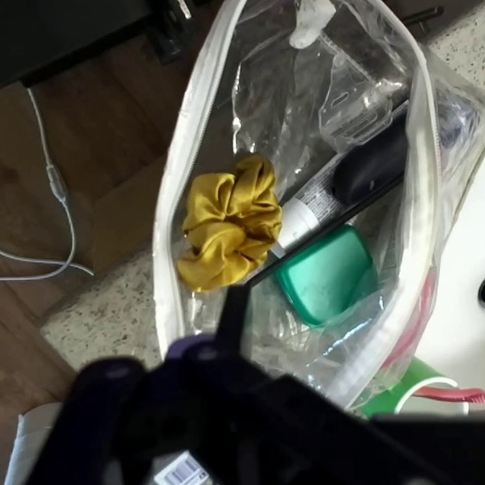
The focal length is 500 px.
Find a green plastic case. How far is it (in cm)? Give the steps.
Location: (328, 273)
Edges: (289, 302), (369, 254)
Size in pixels = √((369 − 289)² + (302 − 254)²) = 93 px
Actual size ≈ 8.0 cm
Depth = focal length × actual size / size in pixels = 500 × 8.0 / 93 = 43.0 cm
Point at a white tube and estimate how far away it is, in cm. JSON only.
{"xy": [299, 224], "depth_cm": 39.6}
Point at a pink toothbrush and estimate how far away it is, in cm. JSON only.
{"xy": [451, 393], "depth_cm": 42.2}
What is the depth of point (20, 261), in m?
1.114
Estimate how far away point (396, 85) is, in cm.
43.3
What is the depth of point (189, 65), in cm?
117.1
